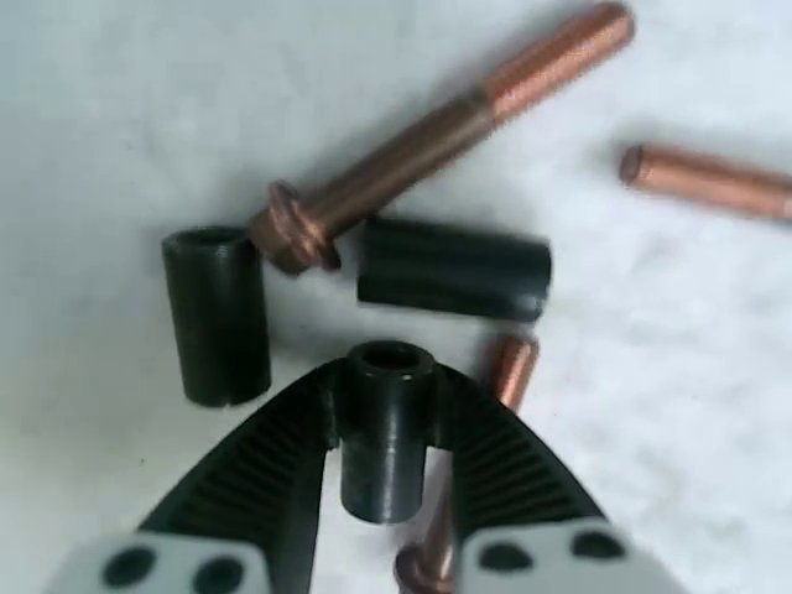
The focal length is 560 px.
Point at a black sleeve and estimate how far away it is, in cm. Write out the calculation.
Pixel: (386, 433)
Opposite edges: (336, 433), (440, 431)
Apparent span = sqrt((440 - 336)^2 + (433 - 431)^2) = 104 px
Real span ≈ 2.2 cm
Depth = focal length * real span / apparent span = 560 * 2.2 / 104 = 11.8 cm
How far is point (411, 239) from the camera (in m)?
0.11
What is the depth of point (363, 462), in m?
0.12
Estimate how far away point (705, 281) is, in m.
0.12
